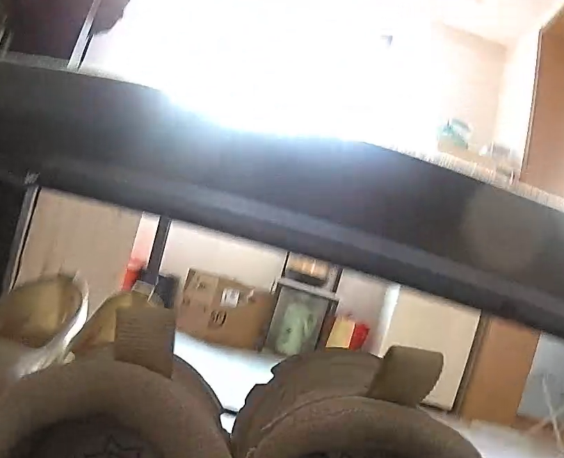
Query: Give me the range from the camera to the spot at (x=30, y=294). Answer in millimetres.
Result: 445 millimetres.
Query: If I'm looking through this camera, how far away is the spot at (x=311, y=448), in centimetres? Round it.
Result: 10 centimetres.
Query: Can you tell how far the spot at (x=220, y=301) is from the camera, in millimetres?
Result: 2849 millimetres.
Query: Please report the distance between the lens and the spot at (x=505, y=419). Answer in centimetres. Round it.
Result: 236 centimetres.
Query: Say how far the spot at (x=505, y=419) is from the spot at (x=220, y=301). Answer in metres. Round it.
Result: 1.68 metres.
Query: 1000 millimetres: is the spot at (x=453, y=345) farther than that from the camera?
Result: Yep.
